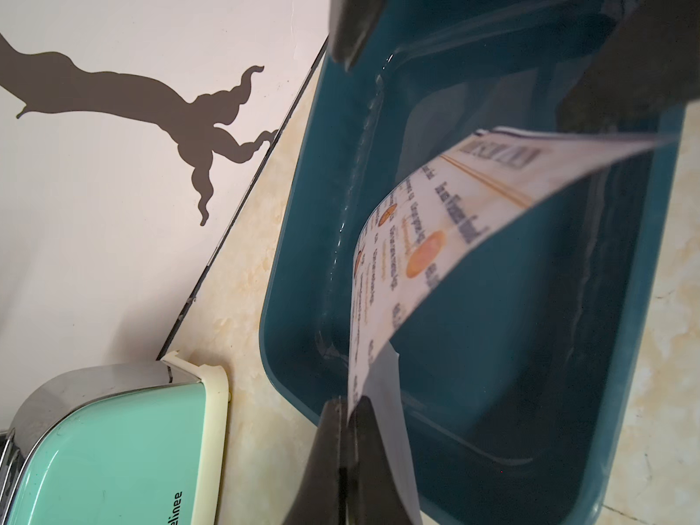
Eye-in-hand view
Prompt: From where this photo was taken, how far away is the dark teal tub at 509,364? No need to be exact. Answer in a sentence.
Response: The depth at the dark teal tub at 509,364 is 21 centimetres.

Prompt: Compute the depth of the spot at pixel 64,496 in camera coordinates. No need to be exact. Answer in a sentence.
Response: The spot at pixel 64,496 lies at roughly 26 centimetres from the camera.

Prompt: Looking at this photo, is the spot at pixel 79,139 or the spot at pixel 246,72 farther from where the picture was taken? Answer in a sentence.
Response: Between the spot at pixel 79,139 and the spot at pixel 246,72, the one lying at greater depth is the spot at pixel 246,72.

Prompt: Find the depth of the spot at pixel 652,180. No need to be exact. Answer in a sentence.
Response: In this image, the depth of the spot at pixel 652,180 is roughly 13 centimetres.

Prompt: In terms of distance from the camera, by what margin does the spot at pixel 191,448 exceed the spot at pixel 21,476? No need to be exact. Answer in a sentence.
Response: The additional distance from the camera to the spot at pixel 191,448, beyond the spot at pixel 21,476, is 10 centimetres.

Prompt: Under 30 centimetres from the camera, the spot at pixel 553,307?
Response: Yes

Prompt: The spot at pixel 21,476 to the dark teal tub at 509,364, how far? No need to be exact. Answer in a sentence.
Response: Taking depth into account, the spot at pixel 21,476 and the dark teal tub at 509,364 are 41 centimetres apart.

